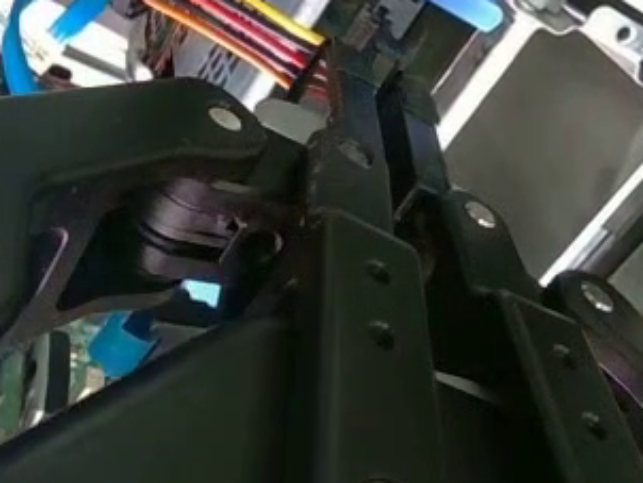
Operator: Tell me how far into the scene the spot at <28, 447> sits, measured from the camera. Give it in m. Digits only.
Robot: 0.067
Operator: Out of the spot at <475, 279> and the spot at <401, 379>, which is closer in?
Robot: spot at <401, 379>
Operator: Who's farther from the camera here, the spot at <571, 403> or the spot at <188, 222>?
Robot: spot at <188, 222>
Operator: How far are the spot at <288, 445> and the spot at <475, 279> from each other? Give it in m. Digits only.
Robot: 0.048
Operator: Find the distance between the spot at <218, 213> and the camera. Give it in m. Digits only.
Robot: 0.116
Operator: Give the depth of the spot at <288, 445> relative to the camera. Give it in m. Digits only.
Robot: 0.076
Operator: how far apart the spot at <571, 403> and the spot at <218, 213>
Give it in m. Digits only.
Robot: 0.052
